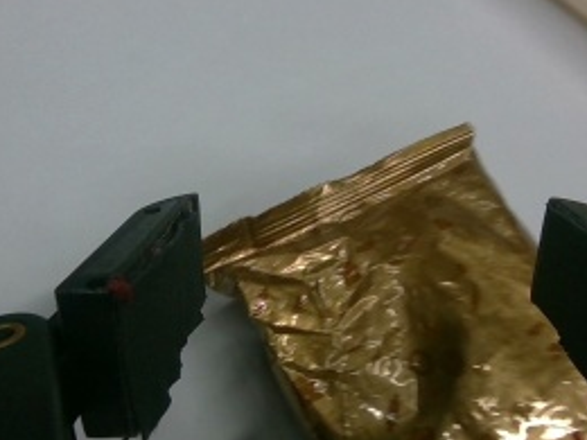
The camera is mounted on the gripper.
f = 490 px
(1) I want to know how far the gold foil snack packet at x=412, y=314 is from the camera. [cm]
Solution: About 9.5cm
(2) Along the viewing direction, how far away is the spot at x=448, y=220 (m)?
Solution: About 0.126m
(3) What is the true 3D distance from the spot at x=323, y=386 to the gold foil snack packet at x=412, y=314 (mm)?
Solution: About 22mm
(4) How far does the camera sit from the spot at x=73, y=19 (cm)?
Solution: About 17.3cm
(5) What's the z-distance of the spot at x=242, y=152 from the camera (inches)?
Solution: About 6.1in
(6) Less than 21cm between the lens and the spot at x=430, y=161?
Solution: Yes
